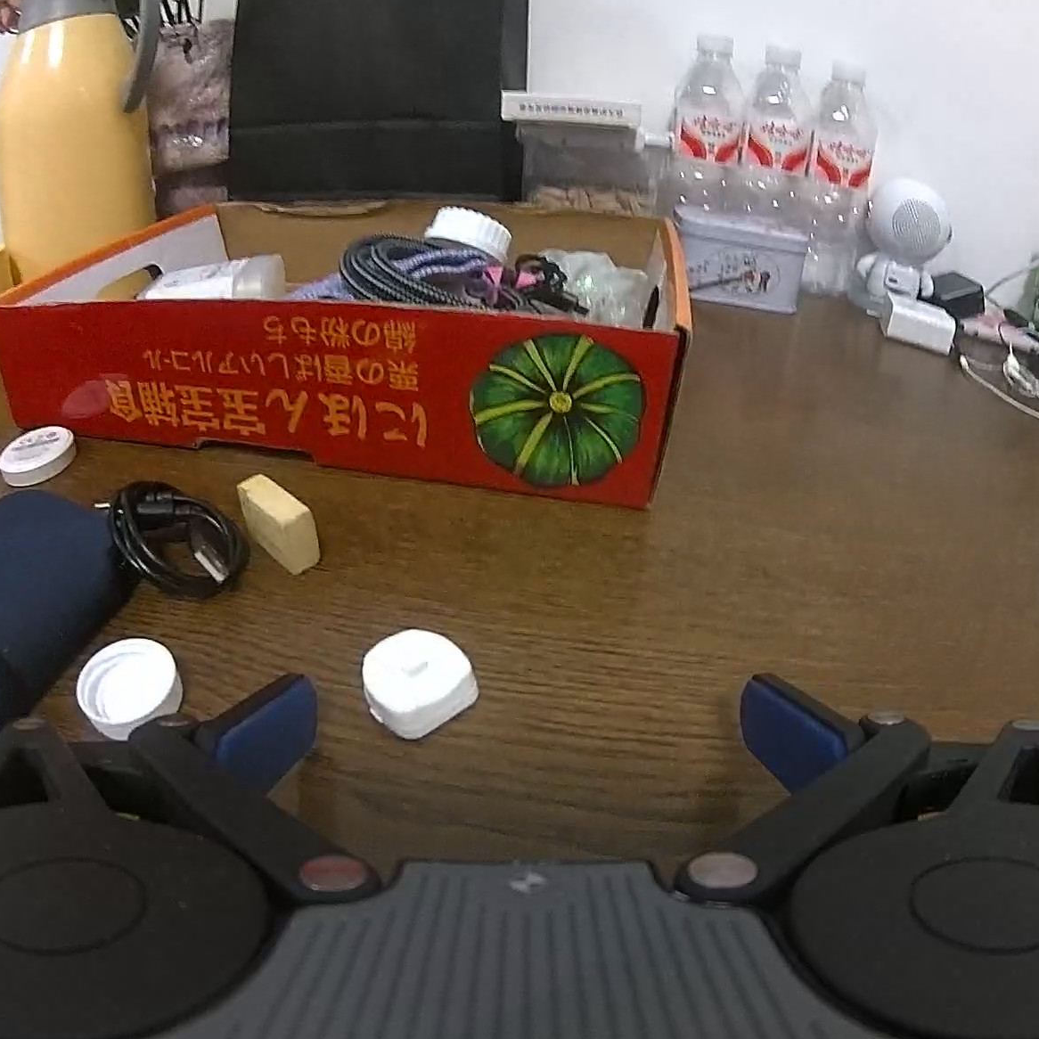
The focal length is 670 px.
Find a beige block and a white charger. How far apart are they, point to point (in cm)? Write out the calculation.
Beige block: pixel (277, 525), depth ≈ 19.1 cm
White charger: pixel (420, 683), depth ≈ 15.6 cm
Gap across the image ≈ 6.3 cm
Depth gap = 19.1 - 15.6 = 3.5 cm
Straight-line distance = √(gap across the image² + depth gap²) = √(6.3² + 3.5²) = 7.2 cm
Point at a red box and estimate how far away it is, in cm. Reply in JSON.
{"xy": [355, 393], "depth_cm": 22.8}
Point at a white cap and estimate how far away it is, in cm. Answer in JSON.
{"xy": [130, 688], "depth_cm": 14.7}
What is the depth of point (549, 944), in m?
0.047
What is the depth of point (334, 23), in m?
0.413
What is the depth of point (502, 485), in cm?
24.2
